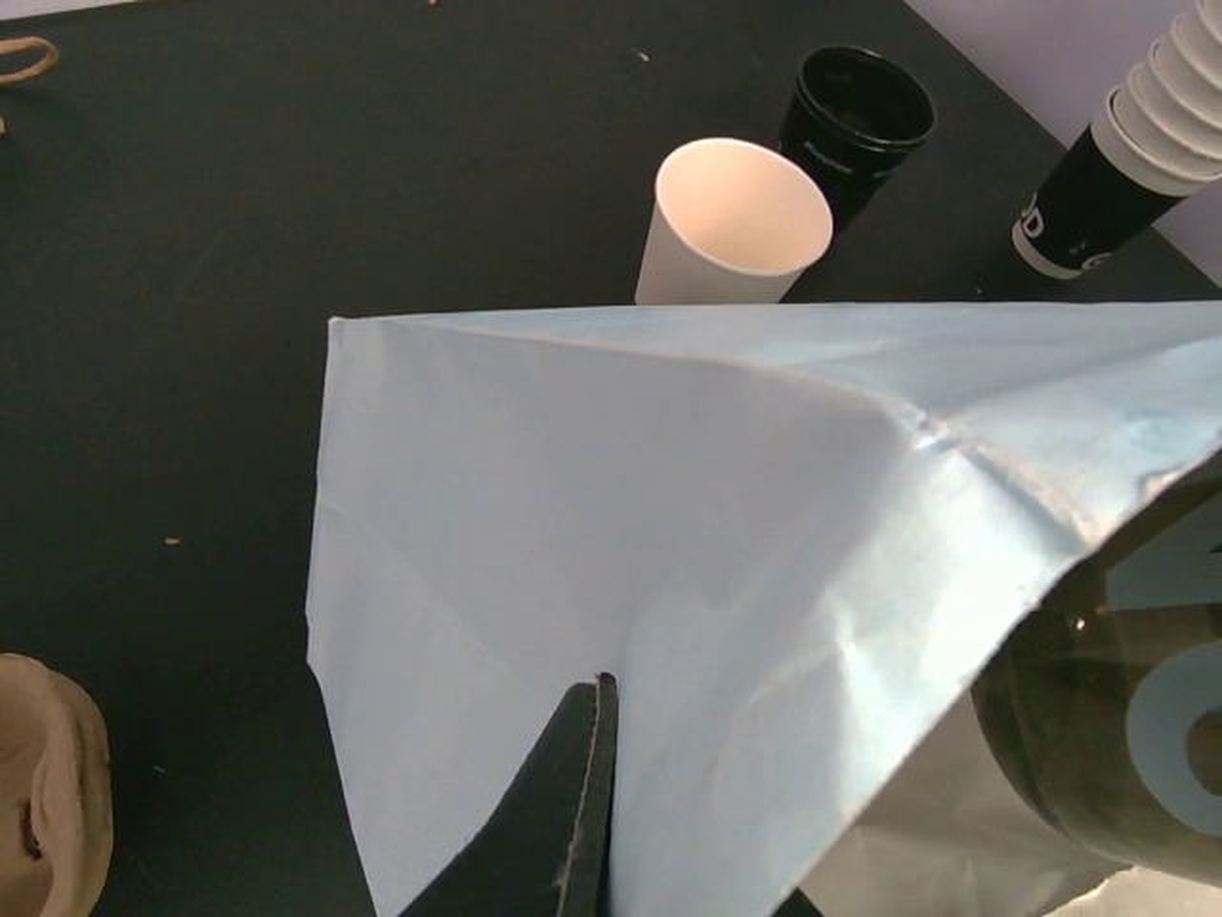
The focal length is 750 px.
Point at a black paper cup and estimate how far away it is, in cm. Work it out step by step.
Location: (1110, 190)
Edges: (1034, 269), (1147, 151)
Size in the image = √((1147 - 1034)² + (269 - 151)²) = 163 px
True size ≈ 10.5 cm
Depth = focal length · true size / size in the image = 750 · 10.5 / 163 = 48.3 cm
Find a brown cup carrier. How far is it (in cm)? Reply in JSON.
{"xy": [58, 835], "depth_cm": 23.1}
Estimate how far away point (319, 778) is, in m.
0.304
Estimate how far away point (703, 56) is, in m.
0.591
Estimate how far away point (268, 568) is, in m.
0.338
